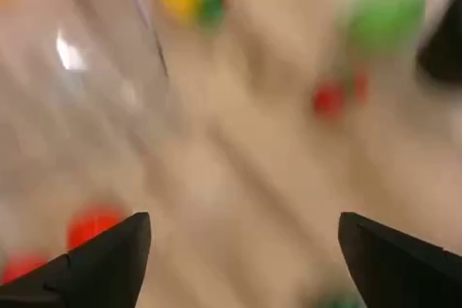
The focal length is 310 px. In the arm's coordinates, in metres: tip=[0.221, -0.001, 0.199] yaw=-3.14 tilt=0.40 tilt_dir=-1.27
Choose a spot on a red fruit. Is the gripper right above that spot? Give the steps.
Red fruit: pixel (100, 218)
Spot straight below the gripper: (259, 195)
Gap right in the picture ≈ -0.153 m
Gap up in the picture ≈ -0.022 m
Picture right, in the arm's axes = (cos(yaw), sin(yaw)) = (cos(-3.14), sin(-3.14)) = (-1.000, -0.002)
Picture up, in the arm's axes = (-sin(yaw), cos(yaw)) = (0.002, -1.000)
Move = gap right * picture right + gap up * picture up = -0.153 * (-1.000, -0.002) + (-0.022) * (0.002, -1.000) = (0.153, 0.022) m
New position = tip + move = (0.221, -0.001) + (0.153, 0.022) = (0.374, 0.021) m
Distance to move = sqrt(0.153^2 + 0.022^2) = 0.155 m
Lined up (within 0.02 m)? 0.155 >= 0.02, so no
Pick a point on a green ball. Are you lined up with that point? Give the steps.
Green ball: pixel (384, 23)
Spot straight below the gripper: (259, 195)
Gap right in the picture ≈ 0.116 m
Gap up in the picture ≈ 0.164 m
Picture right, in the arm's axes = (cos(yaw), sin(yaw)) = (cos(-3.14), sin(-3.14)) = (-1.000, -0.002)
Picture up, in the arm's axes = (-sin(yaw), cos(yaw)) = (0.002, -1.000)
Move = gap right * picture right + gap up * picture up = 0.116 * (-1.000, -0.002) + 0.164 * (0.002, -1.000) = (-0.116, -0.164) m
New position = tip + move = (0.221, -0.001) + (-0.116, -0.164) = (0.105, -0.165) m
Distance to move = sqrt((-0.116)^2 + (-0.164)^2) = 0.201 m
Lined up (within 0.02 m)? 0.201 >= 0.02, so no
